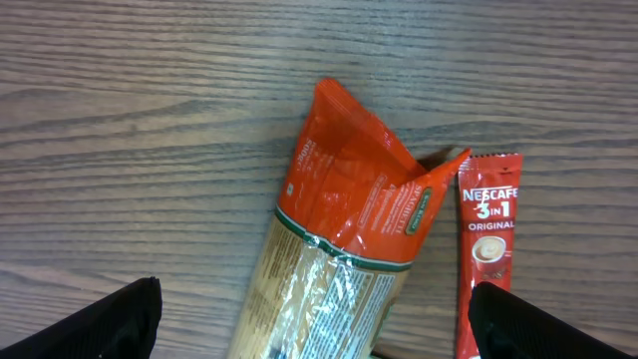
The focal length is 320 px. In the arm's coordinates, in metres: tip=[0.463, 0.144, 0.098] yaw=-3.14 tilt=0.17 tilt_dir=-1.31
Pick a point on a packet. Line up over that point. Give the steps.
Packet: pixel (360, 200)
Going straight down, the gripper lands at: (322, 219)
Offset right in the image ≈ 0.017 m
Offset up in the image ≈ 0.010 m
Image right, in the arm's axes = (cos(yaw), sin(yaw)) = (cos(-3.14), sin(-3.14)) = (-1.000, -0.002)
Image up, in the arm's axes = (-sin(yaw), cos(yaw)) = (0.002, -1.000)
Move = offset right * image right + offset up * image up = 0.017 * (-1.000, -0.002) + 0.010 * (0.002, -1.000) = (-0.017, -0.010) m
Target = tip + move = (0.463, 0.144) + (-0.017, -0.010) = (0.446, 0.134) m
Distance to move = sqrt((-0.017)^2 + (-0.010)^2) = 0.01972 m
Lined up to begin with (within 0.02 m)? 0.01972 < 0.02, so yes
